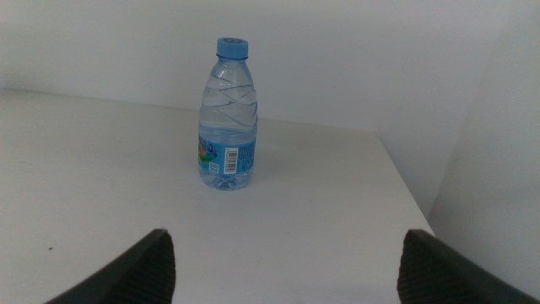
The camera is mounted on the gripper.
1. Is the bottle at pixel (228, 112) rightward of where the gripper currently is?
no
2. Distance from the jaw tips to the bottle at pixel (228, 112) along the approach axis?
303 millimetres
